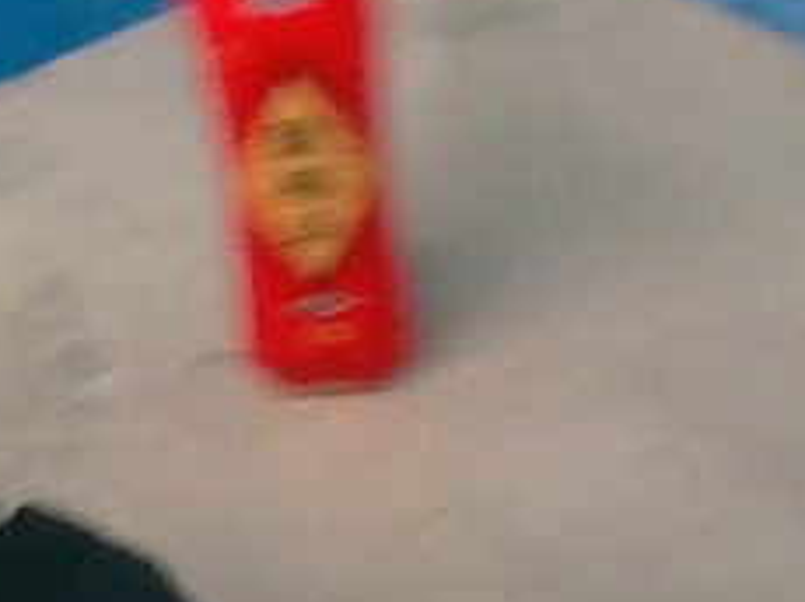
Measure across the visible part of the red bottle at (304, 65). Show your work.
Physical size ≈ 5.0 cm
Endpoints: (208, 73), (372, 60)
Size in the image = √((372 - 208)² + (73 - 60)²) = 165 px
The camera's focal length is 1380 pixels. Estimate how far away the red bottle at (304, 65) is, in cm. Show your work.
Depth = focal length × physical size / size in the image = 1380 × 5.0 / 165 = 41.8 cm
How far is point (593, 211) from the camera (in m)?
0.575
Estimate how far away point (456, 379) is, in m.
0.508
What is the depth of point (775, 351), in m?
0.506
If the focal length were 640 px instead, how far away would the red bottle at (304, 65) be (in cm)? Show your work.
Depth = focal length × physical size / size in the image = 640 × 5.0 / 165 = 19.4 cm
